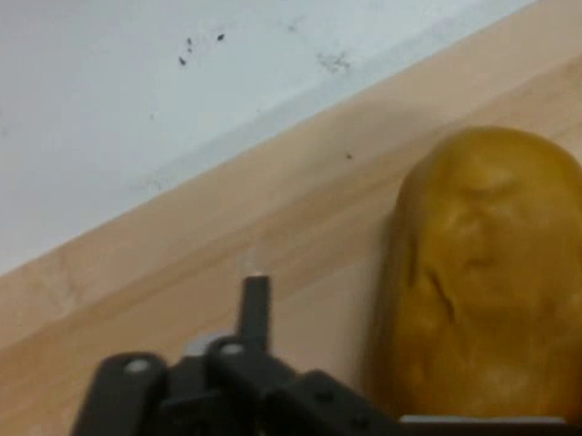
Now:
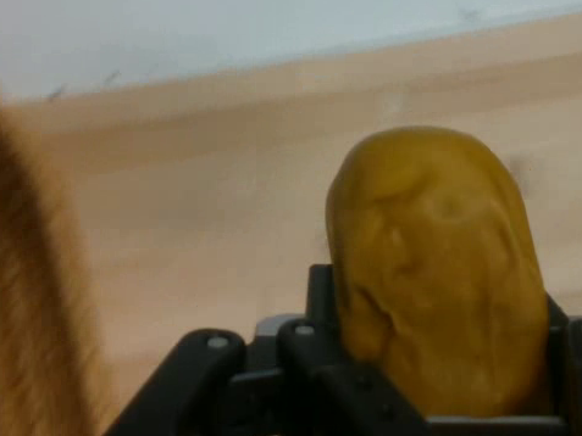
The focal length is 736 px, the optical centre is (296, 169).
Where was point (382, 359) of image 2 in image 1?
moved
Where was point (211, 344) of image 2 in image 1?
on the gripper
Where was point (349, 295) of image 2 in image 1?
moved
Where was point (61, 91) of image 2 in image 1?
out of view
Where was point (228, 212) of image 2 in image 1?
out of view
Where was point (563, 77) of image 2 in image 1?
hidden
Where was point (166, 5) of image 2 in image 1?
out of view
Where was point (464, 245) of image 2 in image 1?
moved
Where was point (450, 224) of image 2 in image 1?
moved
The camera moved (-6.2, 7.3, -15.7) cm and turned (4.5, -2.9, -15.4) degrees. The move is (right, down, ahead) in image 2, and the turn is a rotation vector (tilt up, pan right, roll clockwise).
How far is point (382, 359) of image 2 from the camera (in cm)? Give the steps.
Match in image 1: it moved, so can't triangulate
Depth by eye ~ 13.4 cm
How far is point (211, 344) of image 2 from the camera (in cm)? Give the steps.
Match in image 1: it moves with the camera, so can't triangulate
Depth by eye ~ 13.1 cm
